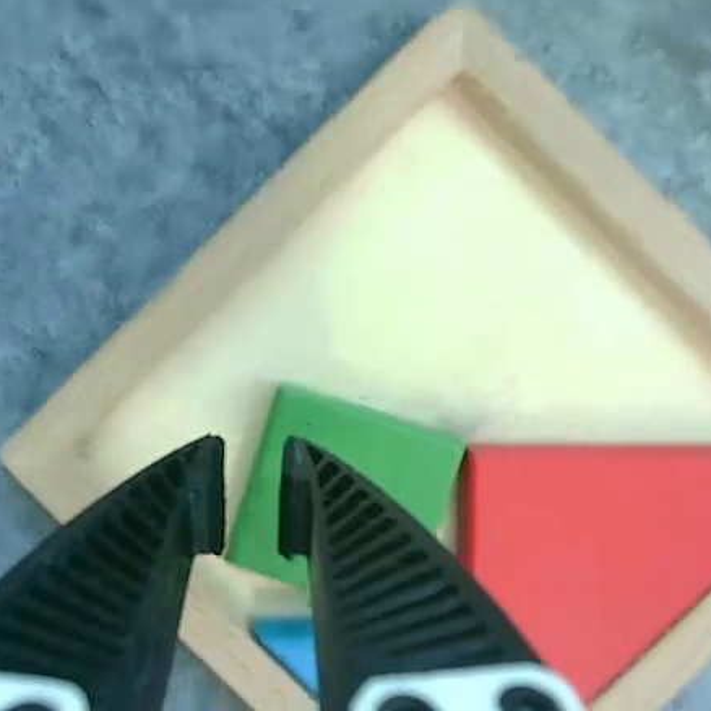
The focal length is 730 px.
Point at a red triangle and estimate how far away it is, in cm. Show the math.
Location: (596, 541)
Edge pixels: (616, 676), (618, 447)
Span in the image = √((618 − 616)² + (676 − 447)²) = 229 px
True span ≈ 4.2 cm
Depth = focal length × true span / span in the image = 730 × 4.2 / 229 = 13.4 cm
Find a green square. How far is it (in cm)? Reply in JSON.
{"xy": [411, 460], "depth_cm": 13.1}
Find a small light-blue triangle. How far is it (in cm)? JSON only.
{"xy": [289, 638], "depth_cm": 13.5}
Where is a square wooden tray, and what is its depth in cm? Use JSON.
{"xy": [458, 263], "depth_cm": 13.8}
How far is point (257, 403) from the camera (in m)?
0.138
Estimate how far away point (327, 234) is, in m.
0.137
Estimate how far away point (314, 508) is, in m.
0.105
